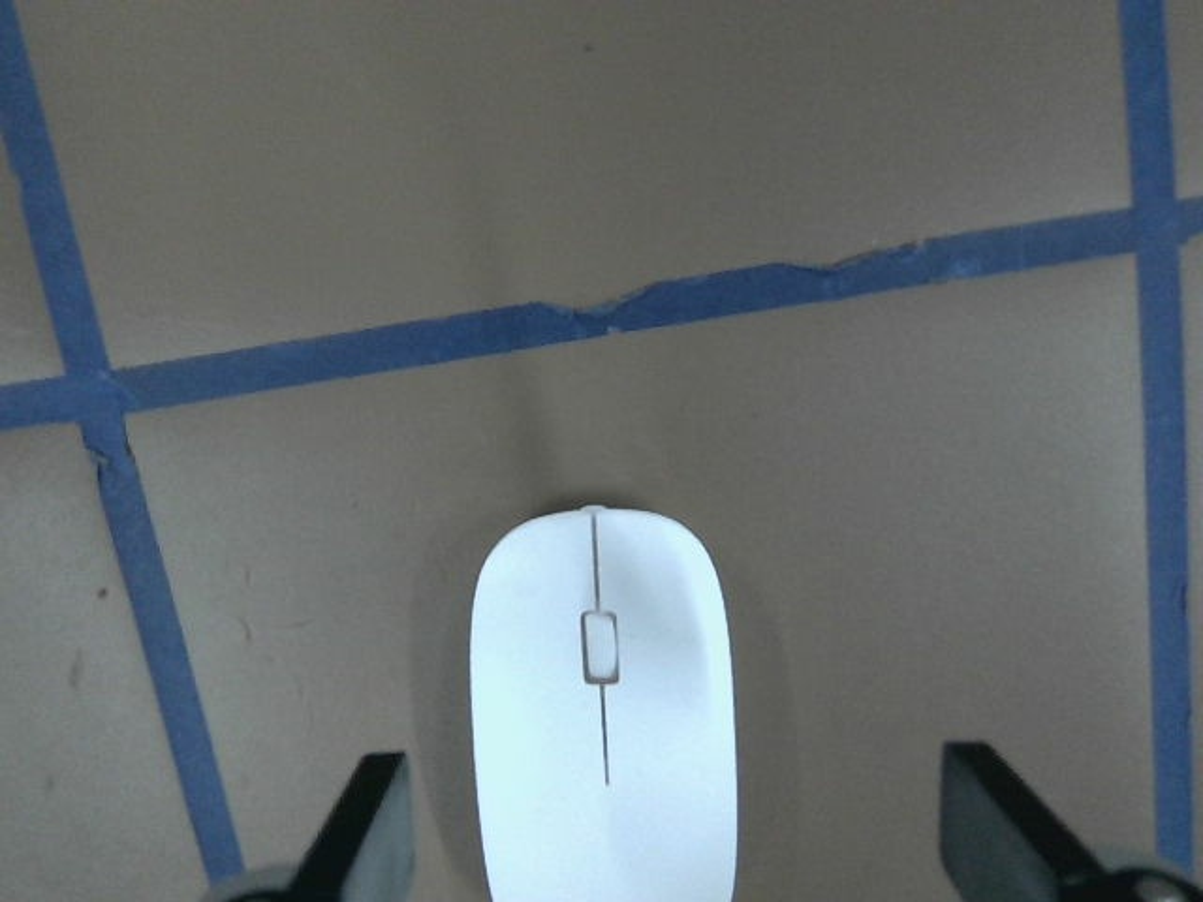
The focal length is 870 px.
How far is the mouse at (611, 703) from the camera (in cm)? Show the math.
Actual span ≈ 5.7 cm
Endpoints: (470, 703), (734, 703)
Span in the image = 734 − 470 = 264 px
Depth = focal length × actual span ÷ span in the image = 870 × 5.7 ÷ 264 = 18.8 cm
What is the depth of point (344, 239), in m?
0.19
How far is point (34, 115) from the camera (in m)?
0.18
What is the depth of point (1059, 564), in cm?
20.7
